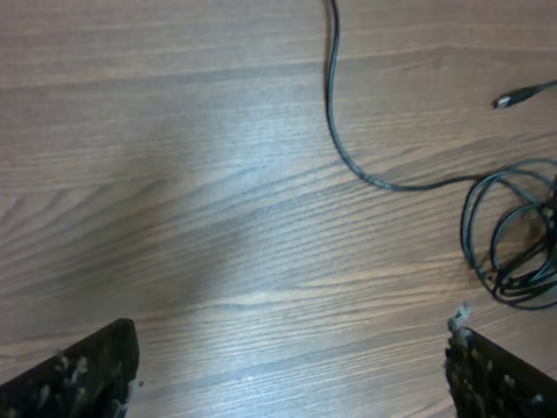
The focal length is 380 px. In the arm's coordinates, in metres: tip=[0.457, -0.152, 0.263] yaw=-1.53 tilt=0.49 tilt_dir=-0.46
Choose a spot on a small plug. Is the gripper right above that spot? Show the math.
Small plug: at (520, 94)
Where the gripper would land: (226, 237)
Offset right in the image ≈ 0.322 m
Offset up in the image ≈ 0.157 m
Image right, in the arm's axes = (cos(yaw), sin(yaw)) = (cos(-1.53), sin(-1.53)) = (0.041, -0.999)
Image up, in the arm's axes = (-sin(yaw), cos(yaw)) = (0.999, 0.041)
Move = offset right × image right + offset up × image up = 0.322 × (0.041, -0.999) + 0.157 × (0.999, 0.041) = (0.170, -0.315) m
Target = tip + move = (0.457, -0.152) + (0.170, -0.315) = (0.627, -0.467) m
Distance to move = √(0.170² + (-0.315)²) = 0.358 m
Lined up (within 0.02 m)? 0.358 ≥ 0.02, so no
